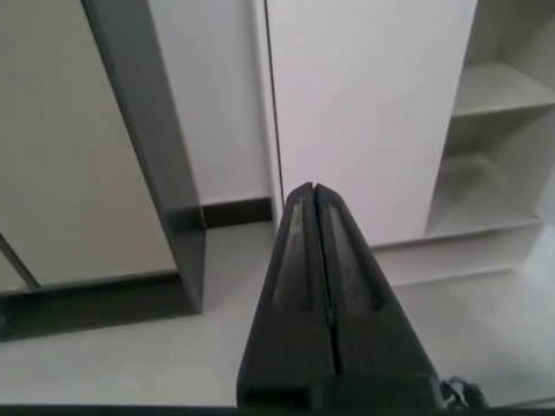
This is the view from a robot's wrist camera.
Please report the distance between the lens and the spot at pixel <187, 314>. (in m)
Approx. 0.52 meters.
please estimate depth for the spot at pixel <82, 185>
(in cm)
Approx. 37 centimeters.
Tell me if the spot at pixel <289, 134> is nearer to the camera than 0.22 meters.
No.
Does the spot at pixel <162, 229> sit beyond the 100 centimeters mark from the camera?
No.
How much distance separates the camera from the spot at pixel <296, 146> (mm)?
Approx. 363 millimeters.
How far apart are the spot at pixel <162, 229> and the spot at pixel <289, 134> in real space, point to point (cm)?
Approx. 18 centimeters.
